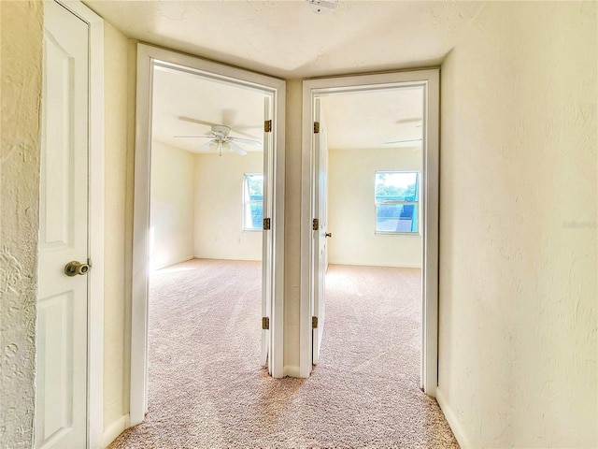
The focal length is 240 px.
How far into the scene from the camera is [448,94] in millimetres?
1308

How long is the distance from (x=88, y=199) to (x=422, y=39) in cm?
173

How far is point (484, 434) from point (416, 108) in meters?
2.95

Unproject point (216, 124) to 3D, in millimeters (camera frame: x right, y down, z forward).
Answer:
(-1192, -1434, 3494)

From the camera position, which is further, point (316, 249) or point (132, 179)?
point (316, 249)

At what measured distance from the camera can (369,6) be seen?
1.00 metres

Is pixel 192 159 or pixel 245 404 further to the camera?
pixel 192 159

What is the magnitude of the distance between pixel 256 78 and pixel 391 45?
0.77m

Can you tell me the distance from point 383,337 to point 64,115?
8.26ft

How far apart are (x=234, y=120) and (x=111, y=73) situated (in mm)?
2300

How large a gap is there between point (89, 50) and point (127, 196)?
2.10ft

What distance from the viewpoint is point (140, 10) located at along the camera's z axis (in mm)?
1054

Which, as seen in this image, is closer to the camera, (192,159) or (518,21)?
(518,21)

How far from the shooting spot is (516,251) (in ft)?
2.63

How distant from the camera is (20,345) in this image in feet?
1.47

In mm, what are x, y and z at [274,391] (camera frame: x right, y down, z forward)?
(-152, 1026, 1491)

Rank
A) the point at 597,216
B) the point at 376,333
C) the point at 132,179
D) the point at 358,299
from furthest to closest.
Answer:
1. the point at 358,299
2. the point at 376,333
3. the point at 132,179
4. the point at 597,216

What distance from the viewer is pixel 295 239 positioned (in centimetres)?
161

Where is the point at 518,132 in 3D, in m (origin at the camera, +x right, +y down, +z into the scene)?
(0.72, -0.30, 0.79)

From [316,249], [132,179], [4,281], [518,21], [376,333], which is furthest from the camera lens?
[376,333]

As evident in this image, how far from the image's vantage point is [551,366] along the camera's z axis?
2.15 ft

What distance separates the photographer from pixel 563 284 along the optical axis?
62 centimetres

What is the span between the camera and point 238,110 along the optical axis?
118 inches
